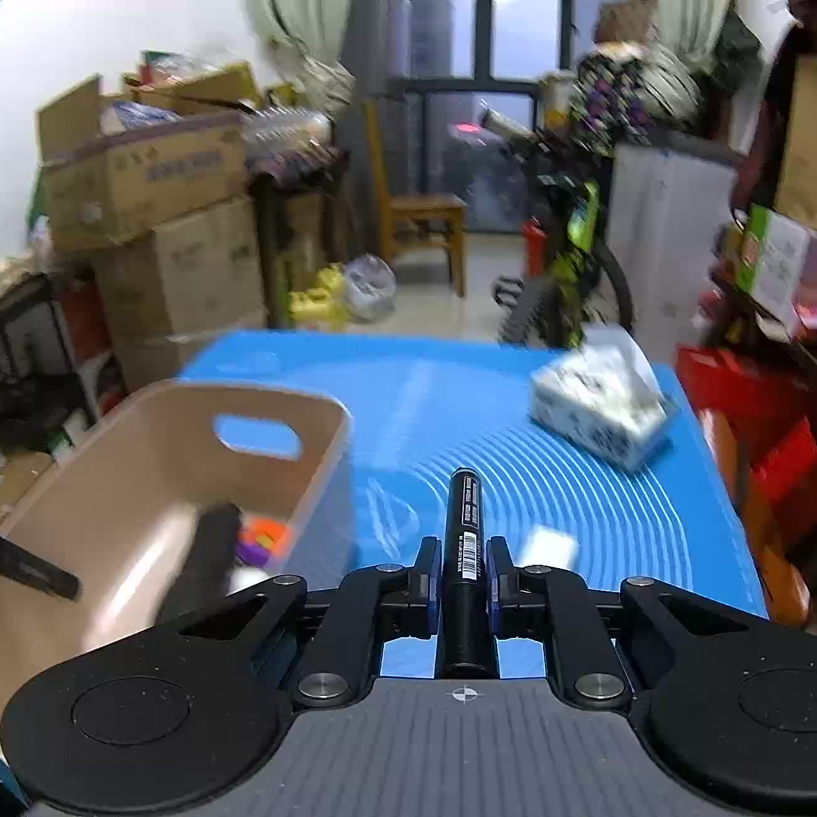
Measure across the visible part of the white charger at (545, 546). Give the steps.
Real size ≈ 4.3 cm
Edge pixels: (521, 544), (579, 549)
Size in the image = √((579 - 521)² + (549 - 544)²) = 58 px
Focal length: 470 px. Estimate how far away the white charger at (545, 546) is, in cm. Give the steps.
Depth = focal length · real size / size in the image = 470 · 4.3 / 58 = 34.8 cm
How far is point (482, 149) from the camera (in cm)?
272.0
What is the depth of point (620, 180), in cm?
155.4
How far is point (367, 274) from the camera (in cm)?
179.4
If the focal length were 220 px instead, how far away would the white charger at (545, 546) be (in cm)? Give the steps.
Depth = focal length · real size / size in the image = 220 · 4.3 / 58 = 16.3 cm
